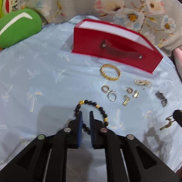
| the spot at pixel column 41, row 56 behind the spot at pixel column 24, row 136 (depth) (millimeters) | 128 |
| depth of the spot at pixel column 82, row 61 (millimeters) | 241 |
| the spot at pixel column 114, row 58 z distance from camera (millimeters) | 268 |
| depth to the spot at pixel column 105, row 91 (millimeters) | 191 |
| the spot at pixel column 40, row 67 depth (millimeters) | 204 |
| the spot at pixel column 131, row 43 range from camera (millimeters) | 211 |
